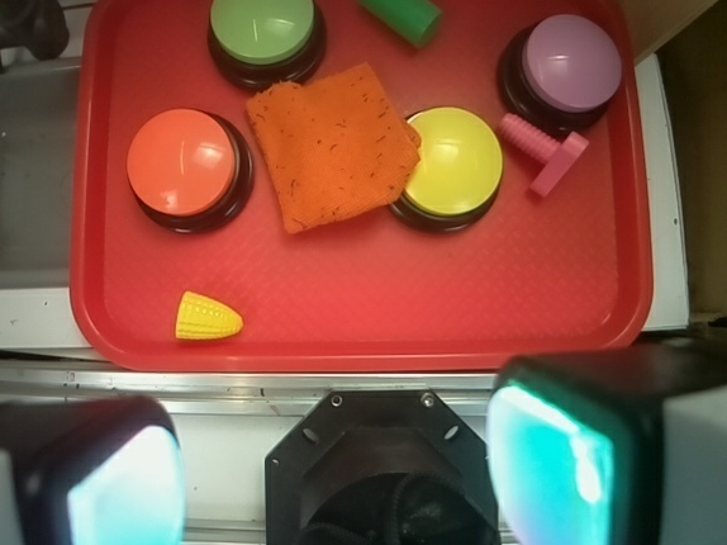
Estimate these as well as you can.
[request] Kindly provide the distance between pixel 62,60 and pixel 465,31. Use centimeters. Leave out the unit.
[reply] 31.2
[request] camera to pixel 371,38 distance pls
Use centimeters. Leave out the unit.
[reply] 30.8
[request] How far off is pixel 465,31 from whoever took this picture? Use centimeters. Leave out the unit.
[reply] 31.1
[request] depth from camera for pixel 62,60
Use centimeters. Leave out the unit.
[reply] 29.6
